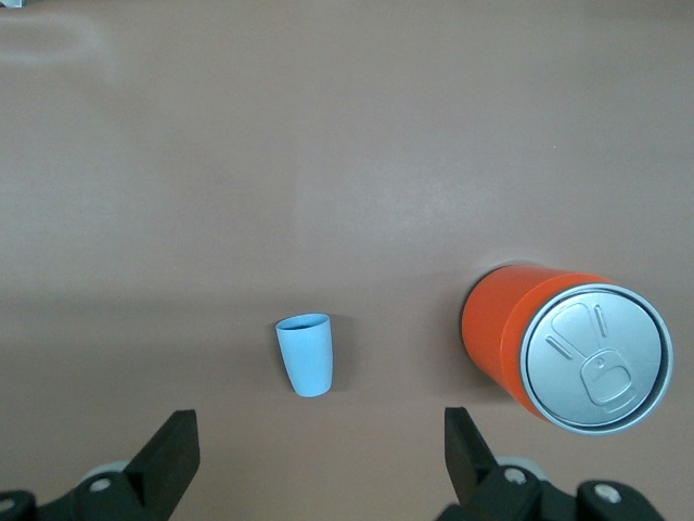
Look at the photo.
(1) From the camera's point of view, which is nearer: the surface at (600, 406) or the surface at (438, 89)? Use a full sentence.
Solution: Looking at the surface at (600, 406) and the surface at (438, 89), the camera sits closer to the surface at (600, 406).
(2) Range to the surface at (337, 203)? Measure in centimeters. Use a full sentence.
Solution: The depth at the surface at (337, 203) is 64.0 cm.
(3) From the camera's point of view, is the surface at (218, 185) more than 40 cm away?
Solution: yes
